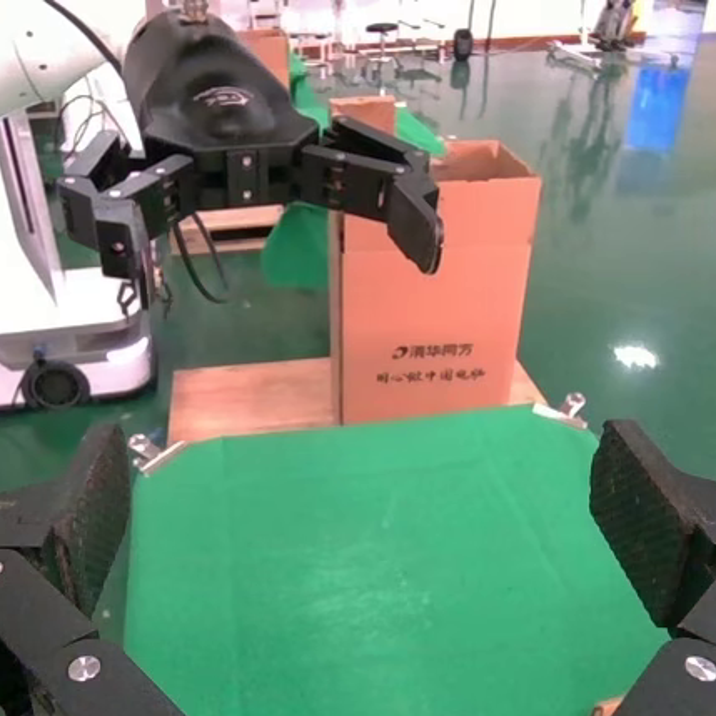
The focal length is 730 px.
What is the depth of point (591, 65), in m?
5.683
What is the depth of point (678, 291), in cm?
277.3
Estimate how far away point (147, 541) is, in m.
0.829
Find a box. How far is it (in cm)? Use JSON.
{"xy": [424, 329], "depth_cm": 161.8}
